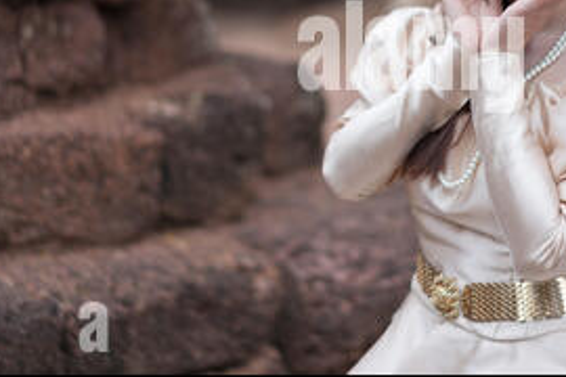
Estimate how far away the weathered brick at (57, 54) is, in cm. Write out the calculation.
Edge pixels: (63, 3), (63, 95)
Real span ≈ 26.7 cm
Apparent span = 95 − 3 = 92 px
Focal length ≈ 1100 px
Distance from the camera = focal length × real span / apparent span = 1100 × 26.7 / 92 = 319.2 cm
